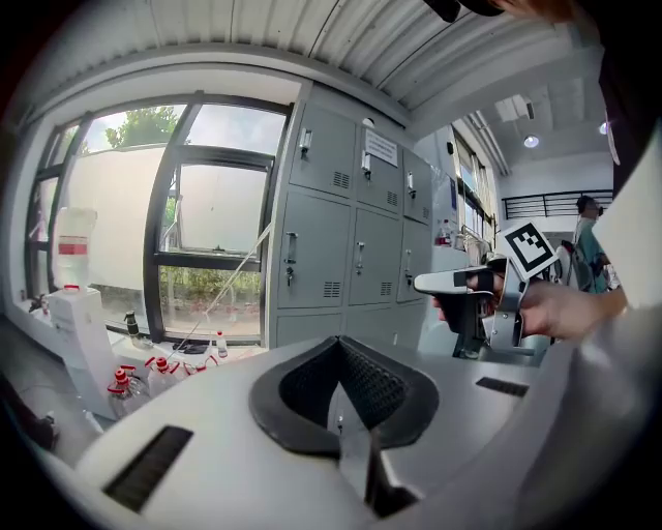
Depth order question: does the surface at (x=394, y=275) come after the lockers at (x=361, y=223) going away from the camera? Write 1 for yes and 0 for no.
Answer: 1
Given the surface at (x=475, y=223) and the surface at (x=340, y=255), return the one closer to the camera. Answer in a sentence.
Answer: Of the two, the surface at (x=475, y=223) and the surface at (x=340, y=255), the one nearest the camera is the surface at (x=340, y=255).
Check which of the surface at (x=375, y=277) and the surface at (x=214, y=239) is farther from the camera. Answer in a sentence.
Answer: From the camera's viewpoint, the farther of the surface at (x=375, y=277) and the surface at (x=214, y=239) is the surface at (x=214, y=239).
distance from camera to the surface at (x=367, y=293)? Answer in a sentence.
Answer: By my estimate, the surface at (x=367, y=293) is 693 mm from the camera.
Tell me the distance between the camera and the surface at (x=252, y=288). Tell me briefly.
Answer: The surface at (x=252, y=288) sits 1190 mm from the camera.
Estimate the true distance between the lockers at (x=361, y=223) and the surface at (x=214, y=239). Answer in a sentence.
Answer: The vector from the lockers at (x=361, y=223) to the surface at (x=214, y=239) has a length of 1149 mm.
